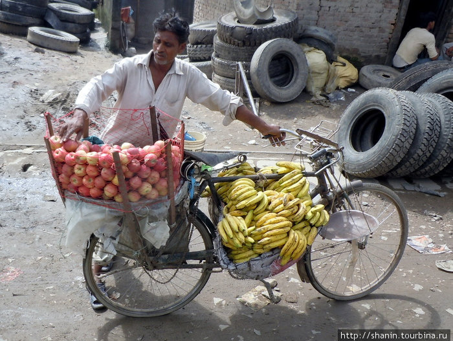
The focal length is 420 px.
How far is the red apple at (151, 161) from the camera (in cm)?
245.9
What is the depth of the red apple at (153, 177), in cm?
249.8
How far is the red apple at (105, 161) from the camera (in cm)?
239.3
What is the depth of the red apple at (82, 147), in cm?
245.5
